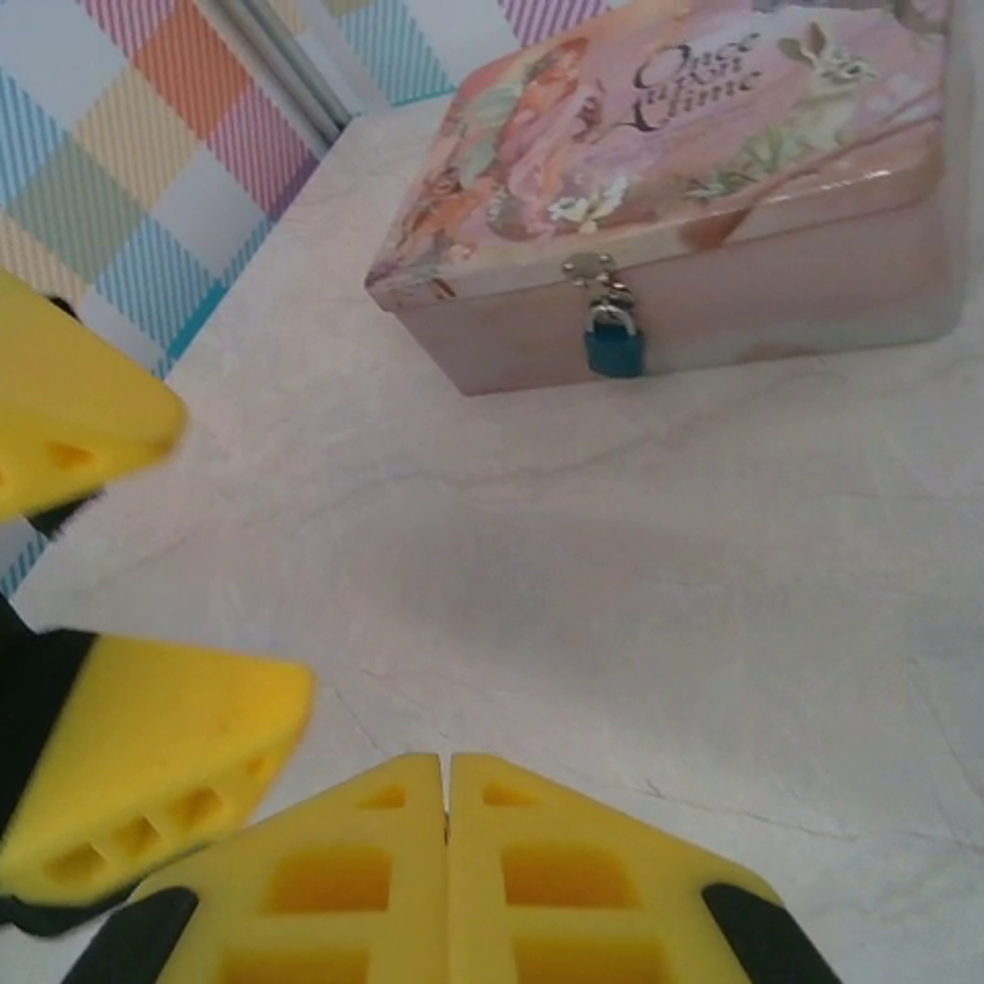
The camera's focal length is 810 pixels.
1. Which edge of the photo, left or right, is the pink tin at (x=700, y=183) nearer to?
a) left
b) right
b)
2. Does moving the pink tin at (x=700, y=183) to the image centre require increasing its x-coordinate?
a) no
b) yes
a)
